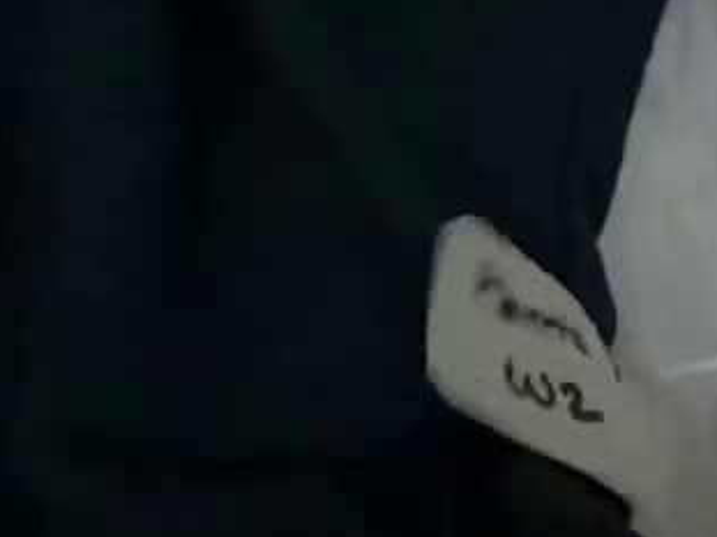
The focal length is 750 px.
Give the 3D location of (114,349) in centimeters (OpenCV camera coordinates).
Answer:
(-5.2, 1.7, 16.1)

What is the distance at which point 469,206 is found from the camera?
0.490ft

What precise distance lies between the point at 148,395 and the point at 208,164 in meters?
0.051

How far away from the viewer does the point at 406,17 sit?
0.159 m

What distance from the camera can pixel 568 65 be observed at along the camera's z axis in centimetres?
15.1

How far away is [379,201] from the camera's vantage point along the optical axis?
0.507 ft

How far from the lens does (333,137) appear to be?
0.520ft

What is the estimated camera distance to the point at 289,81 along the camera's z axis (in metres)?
0.163

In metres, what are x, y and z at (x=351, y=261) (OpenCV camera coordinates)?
(-0.001, -0.001, 0.156)

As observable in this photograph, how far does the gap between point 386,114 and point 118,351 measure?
0.075 metres

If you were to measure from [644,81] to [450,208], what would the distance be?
4.7 cm

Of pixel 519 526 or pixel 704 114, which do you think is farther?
pixel 704 114

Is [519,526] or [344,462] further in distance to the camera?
[344,462]

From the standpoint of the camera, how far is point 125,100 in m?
0.165

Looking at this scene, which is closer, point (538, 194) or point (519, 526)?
point (519, 526)

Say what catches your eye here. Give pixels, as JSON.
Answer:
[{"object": "tag", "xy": [529, 353]}]

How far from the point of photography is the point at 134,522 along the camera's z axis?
0.507 ft

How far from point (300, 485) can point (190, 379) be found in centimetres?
3.3
